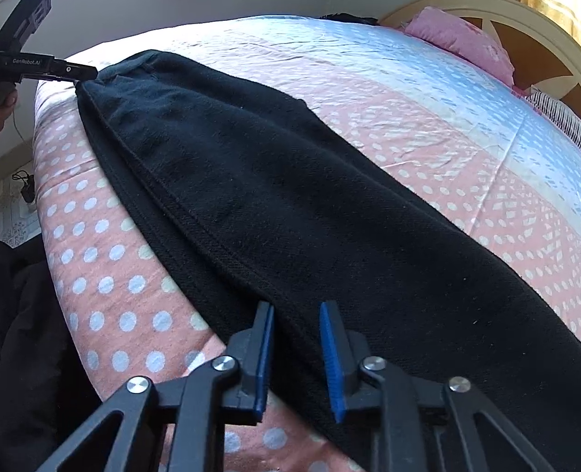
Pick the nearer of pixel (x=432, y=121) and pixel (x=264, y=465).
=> pixel (x=264, y=465)
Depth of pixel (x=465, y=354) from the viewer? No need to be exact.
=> 4 inches
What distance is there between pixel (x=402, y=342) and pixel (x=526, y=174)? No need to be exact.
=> 14 inches
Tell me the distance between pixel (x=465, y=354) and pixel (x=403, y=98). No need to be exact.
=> 14 inches
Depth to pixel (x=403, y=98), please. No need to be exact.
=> 14 inches
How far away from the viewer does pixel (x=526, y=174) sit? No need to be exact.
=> 12 inches
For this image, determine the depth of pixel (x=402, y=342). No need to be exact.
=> 5 inches
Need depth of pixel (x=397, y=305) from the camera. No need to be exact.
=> 5 inches
